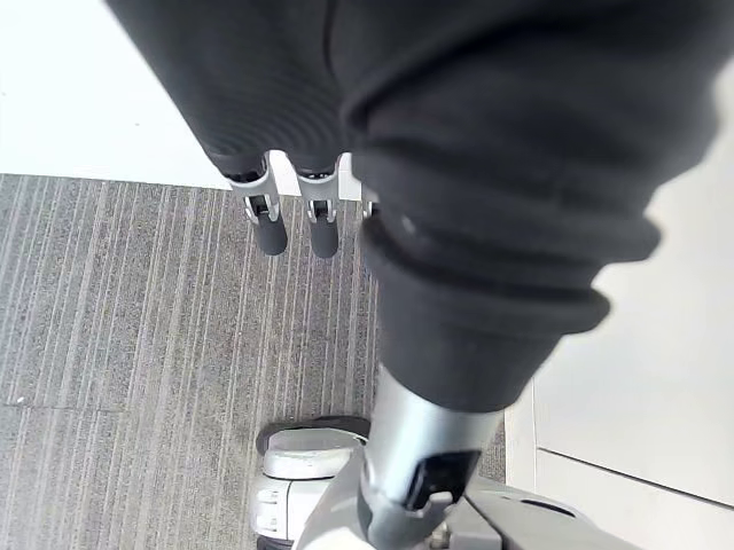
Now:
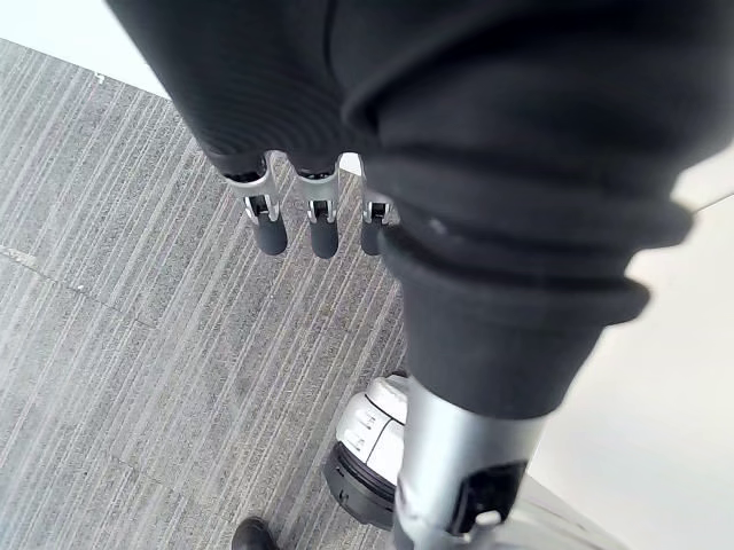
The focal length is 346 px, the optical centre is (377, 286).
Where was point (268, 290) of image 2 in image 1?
[234, 328]
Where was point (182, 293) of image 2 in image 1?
[142, 364]
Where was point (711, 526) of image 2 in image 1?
[689, 337]
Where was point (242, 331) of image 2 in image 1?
[221, 378]
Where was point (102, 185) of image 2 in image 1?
[10, 283]
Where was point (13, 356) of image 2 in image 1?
out of view
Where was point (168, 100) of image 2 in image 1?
[58, 176]
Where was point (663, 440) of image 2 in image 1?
[625, 300]
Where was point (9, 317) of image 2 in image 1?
out of view
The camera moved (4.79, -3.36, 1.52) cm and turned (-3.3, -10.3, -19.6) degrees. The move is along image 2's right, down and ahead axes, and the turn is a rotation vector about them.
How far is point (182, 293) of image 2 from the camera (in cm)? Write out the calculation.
In image 1: (142, 364)
Lens distortion: small
With the camera's turn undone = (142, 364) rotated by (3.3, 10.3, 19.6) degrees = (216, 272)
Shift in x = 216 − 182 = 34 px
Pixels from centre = 216 − 377 = -161 px
Depth = (focal length × move right − pixels from centre × move ahead) / shift = (346 × 4.79 − (-161) × 1.52) / 34 = (1657.34 − (-244.72)) / 34 = 1902.06 / 34 = 55.9 cm
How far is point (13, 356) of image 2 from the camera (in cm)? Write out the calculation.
In image 1: out of view, so can't triangulate
Estimated depth ≈ 55.1 cm
